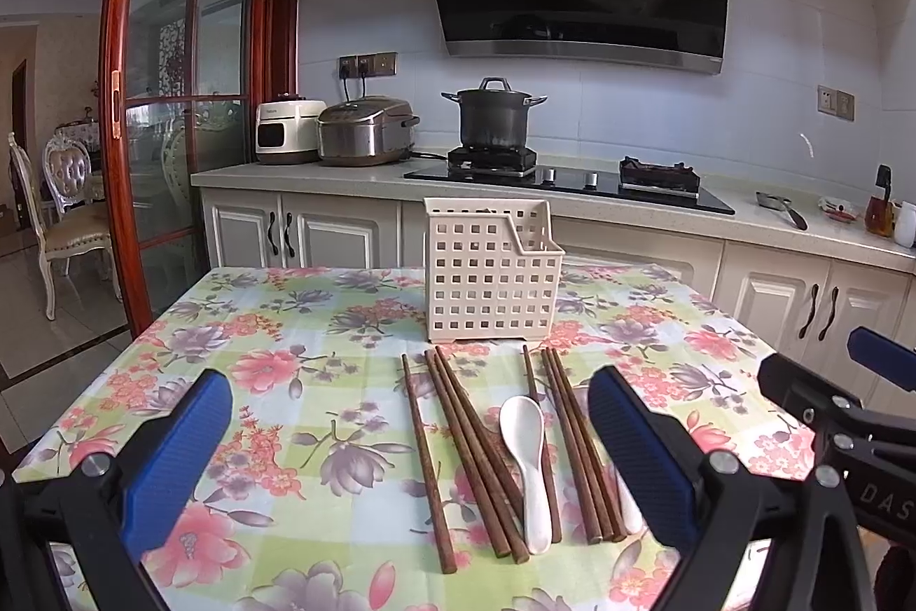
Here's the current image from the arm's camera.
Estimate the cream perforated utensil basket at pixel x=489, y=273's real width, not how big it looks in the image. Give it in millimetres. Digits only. 147
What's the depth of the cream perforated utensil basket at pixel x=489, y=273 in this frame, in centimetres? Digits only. 44.4
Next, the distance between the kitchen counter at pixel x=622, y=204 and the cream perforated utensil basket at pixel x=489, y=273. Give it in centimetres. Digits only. 49.8
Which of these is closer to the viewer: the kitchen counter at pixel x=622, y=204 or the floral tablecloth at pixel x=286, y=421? floral tablecloth
